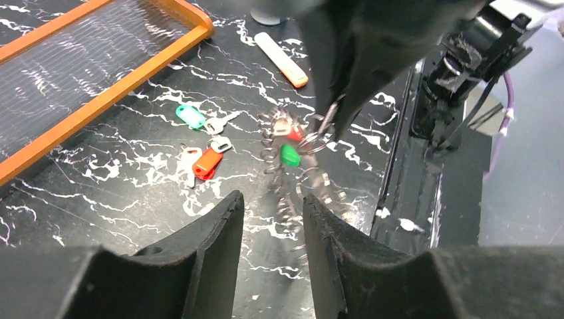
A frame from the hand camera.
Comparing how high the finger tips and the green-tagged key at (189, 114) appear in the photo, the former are lower.
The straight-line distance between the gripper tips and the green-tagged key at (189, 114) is 28.0 cm.
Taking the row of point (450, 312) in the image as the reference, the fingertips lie above it.
